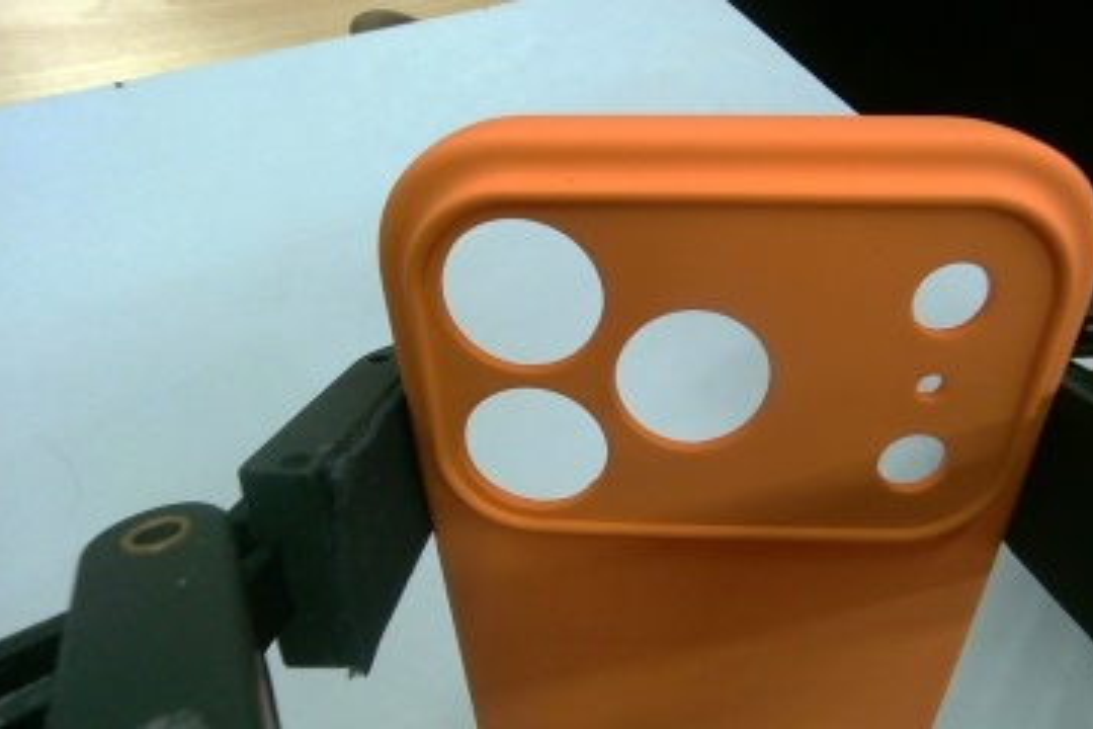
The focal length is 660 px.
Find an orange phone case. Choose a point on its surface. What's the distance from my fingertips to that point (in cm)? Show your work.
Where the fingertips would meet: pixel (693, 376), depth ~ 11.2 cm
Orange phone case: pixel (745, 587), depth ~ 8.9 cm
Ahead = object depth - fingertip depth = 8.9 - 11.2 = -2.3 cm
Right of the fingertips ~ 0.5 cm
Down from the fingertips ~ 2.8 cm
Straight-line distance = sqrt(ahead**2 + right**2 + down**2) = sqrt((-2.3)**2 + 0.5**2 + 2.8**2) = 3.7 cm
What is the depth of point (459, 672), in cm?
20.9
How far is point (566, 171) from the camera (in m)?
0.066
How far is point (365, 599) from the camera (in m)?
0.073
